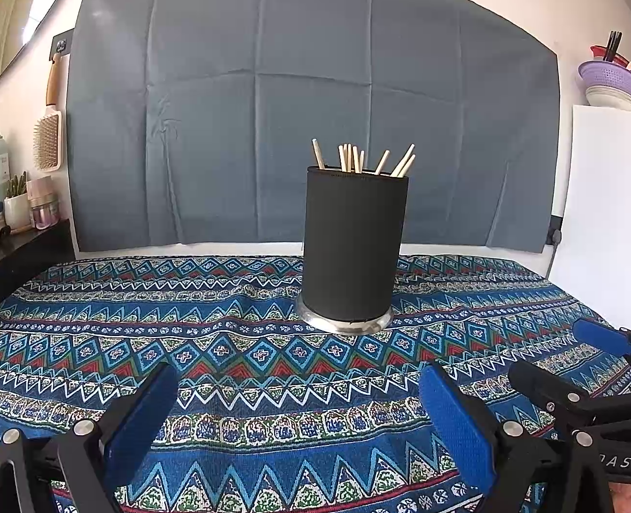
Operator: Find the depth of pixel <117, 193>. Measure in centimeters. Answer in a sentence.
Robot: Pixel <117, 193> has a depth from the camera of 46.2 cm.
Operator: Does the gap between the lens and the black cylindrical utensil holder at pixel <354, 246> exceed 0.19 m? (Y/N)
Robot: Y
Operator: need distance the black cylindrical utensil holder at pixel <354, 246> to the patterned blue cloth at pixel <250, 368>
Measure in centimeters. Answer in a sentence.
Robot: The black cylindrical utensil holder at pixel <354, 246> and the patterned blue cloth at pixel <250, 368> sit about 14.9 cm from each other.
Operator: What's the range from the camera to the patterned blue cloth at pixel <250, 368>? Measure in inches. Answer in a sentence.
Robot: The patterned blue cloth at pixel <250, 368> appears at a camera distance of 9.7 in.
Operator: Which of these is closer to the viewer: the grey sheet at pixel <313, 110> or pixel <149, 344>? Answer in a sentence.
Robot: Between the grey sheet at pixel <313, 110> and pixel <149, 344>, the one more in the foreground is pixel <149, 344>.
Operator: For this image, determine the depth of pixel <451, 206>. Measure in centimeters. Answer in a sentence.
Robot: The camera sees pixel <451, 206> at a depth of 59.6 cm.
